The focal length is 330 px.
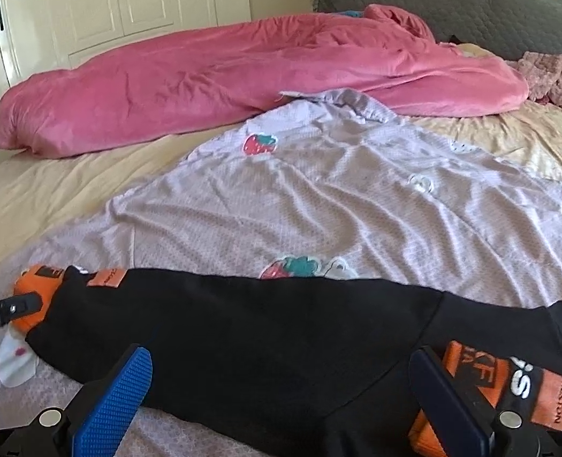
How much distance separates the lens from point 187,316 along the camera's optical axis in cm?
24.4

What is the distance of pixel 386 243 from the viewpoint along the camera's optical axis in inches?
11.79

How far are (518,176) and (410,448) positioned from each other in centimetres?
42.6

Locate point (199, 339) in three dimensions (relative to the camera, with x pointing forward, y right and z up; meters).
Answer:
(0.225, -0.060, -0.080)

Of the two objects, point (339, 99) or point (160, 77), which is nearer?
point (339, 99)

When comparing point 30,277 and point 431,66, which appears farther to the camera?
point 431,66

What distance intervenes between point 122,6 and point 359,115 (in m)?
1.890

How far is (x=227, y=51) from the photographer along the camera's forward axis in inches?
34.97

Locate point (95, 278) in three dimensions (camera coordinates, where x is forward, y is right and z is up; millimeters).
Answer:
(291, -188, -47)

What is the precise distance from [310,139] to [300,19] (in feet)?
2.289

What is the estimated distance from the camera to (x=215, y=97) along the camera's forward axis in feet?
2.186

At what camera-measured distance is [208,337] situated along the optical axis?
8.94 inches

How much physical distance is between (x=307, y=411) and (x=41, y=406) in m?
0.207

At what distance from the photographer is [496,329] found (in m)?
0.208

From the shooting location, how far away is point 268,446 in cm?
16.1

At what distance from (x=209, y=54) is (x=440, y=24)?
54.80 inches

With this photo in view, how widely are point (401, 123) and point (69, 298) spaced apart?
0.624m

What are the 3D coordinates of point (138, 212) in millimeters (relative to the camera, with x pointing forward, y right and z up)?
(390, -180, 23)

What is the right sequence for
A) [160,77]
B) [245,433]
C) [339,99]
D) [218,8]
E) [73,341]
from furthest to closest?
[218,8], [160,77], [339,99], [73,341], [245,433]

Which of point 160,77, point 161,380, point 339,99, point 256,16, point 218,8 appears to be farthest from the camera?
point 256,16

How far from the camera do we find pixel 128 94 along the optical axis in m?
0.691

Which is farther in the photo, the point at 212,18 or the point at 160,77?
the point at 212,18

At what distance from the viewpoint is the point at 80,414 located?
6.4 cm
